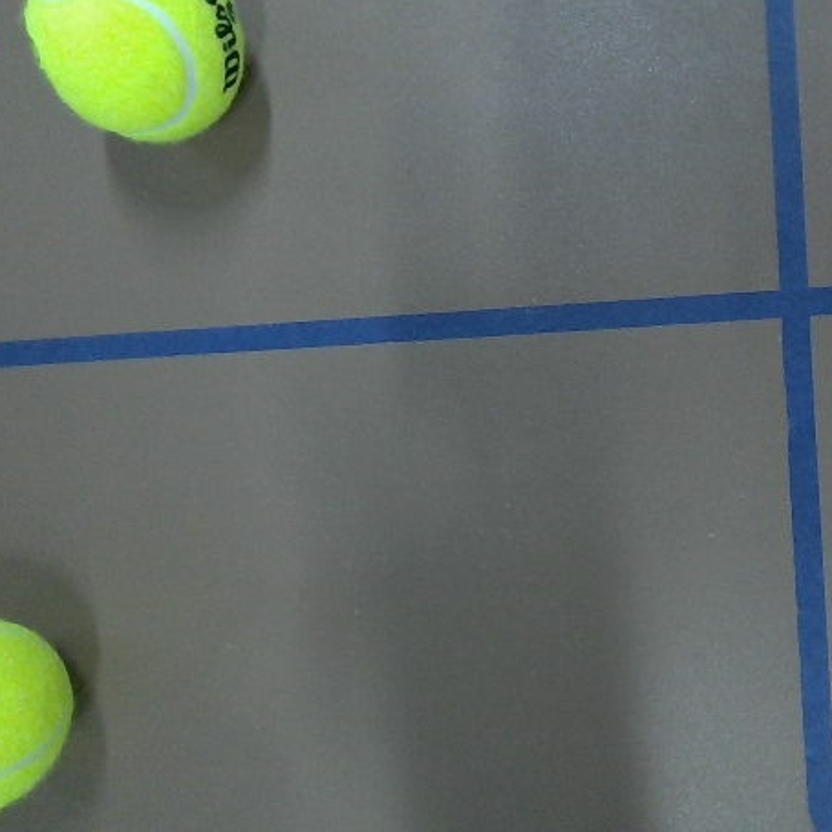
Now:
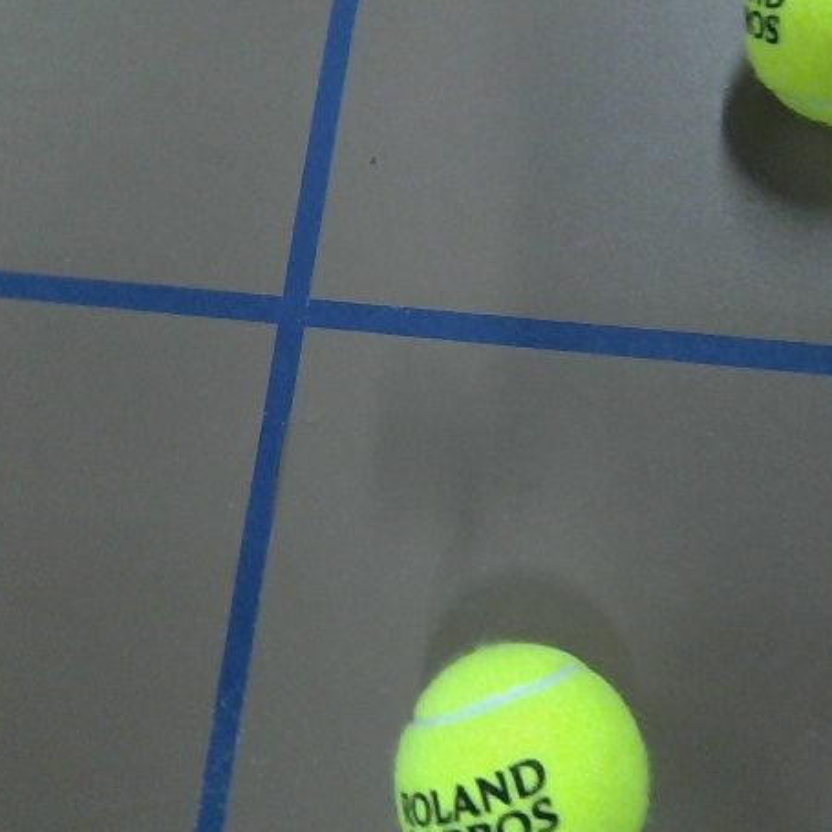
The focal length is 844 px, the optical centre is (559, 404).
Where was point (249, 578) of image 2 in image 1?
out of view
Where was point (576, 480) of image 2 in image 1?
[32, 473]
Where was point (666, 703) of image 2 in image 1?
[127, 642]
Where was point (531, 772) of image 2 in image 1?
out of view
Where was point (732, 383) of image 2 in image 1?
[142, 372]
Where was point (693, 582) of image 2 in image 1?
[135, 542]
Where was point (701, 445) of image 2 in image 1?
[125, 428]
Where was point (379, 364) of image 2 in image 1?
out of view
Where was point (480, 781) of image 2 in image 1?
out of view
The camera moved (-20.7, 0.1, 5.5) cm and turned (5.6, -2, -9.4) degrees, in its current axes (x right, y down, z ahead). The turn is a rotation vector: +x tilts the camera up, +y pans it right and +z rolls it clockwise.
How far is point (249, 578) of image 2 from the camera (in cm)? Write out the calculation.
In image 1: out of view, so can't triangulate
Depth by eye ≈ 29.0 cm
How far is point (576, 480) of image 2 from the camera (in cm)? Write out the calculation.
In image 1: (32, 473)
Lens distortion: small
With the camera's turn undone = (32, 473) rotated by (-5.6, 2, 9.4) degrees = (57, 470)
Disparity in x = 57 − 576 = -519 px
Pixels from centre = 57 − 559 = -502 px
Depth = (focal length × move right − pixels from centre × move ahead) / disparity = (844 × (-20.7) − (-502) × 5.5) / (-519) = (-17470.8 − (-2761)) / (-519) = -14709.8 / (-519) = 28.3 cm
